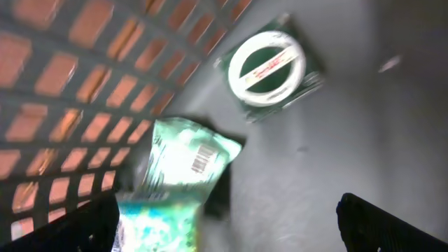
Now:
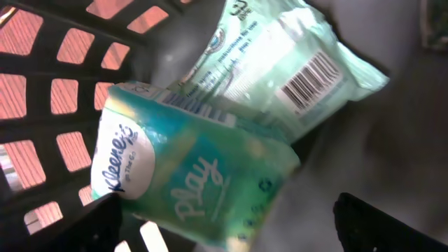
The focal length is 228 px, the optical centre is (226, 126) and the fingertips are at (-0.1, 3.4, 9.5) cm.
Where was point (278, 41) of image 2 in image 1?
[179, 149]
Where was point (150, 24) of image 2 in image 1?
[122, 157]
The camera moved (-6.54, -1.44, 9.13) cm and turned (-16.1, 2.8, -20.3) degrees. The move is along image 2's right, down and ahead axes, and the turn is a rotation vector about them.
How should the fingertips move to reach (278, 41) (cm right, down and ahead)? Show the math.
Match in image 1: (179, 149)
Lens distortion: small
With the camera's turn undone = (179, 149) rotated by (16.1, -2.8, 20.3) degrees = (173, 65)
Disparity in x = 173 - 278 = -105 px
Pixels from centre = 173 - 226 = -53 px
Depth = (focal length * move right - pixels from centre * move ahead) / disparity = (228 * (-6.54) - (-53) * 9.13) / (-105) = (-1491.12 - (-483.89)) / (-105) = -1007.23 / (-105) = 9.6 cm
Right of the camera = (x - centre x) * depth / focal length = (278 - 226) * 9.6 / 228 = 2.2 cm
Down from the camera = (y - centre y) * depth / focal length = (41 - 126) * 9.6 / 228 = -3.6 cm
From the fingertips = (right, down, depth) - fingertips = (2.2, -3.6, 9.6) - (-0.1, 3.4, 9.5) = (2.3, -7.0, 0.1) cm
Between the fingers? no
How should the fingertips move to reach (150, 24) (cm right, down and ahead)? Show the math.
Match in image 1: (122, 157)
Lens distortion: small
With the camera's turn undone = (122, 157) rotated by (16.1, -2.8, 20.3) degrees = (113, 52)
Disparity in x = 113 - 150 = -37 px
Pixels from centre = 113 - 226 = -113 px
Depth = (focal length * move right - pixels from centre * move ahead) / disparity = (228 * (-6.54) - (-113) * 9.13) / (-37) = (-1491.12 - (-1031.69)) / (-37) = -459.43 / (-37) = 12.4 cm
Right of the camera = (x - centre x) * depth / focal length = (150 - 226) * 12.4 / 228 = -4.1 cm
Down from the camera = (y - centre y) * depth / focal length = (24 - 126) * 12.4 / 228 = -5.5 cm
From the fingertips = (right, down, depth) - fingertips = (-4.1, -5.5, 12.4) - (-0.1, 3.4, 9.5) = (-4.0, -8.9, 2.9) cm
Between the fingers? no
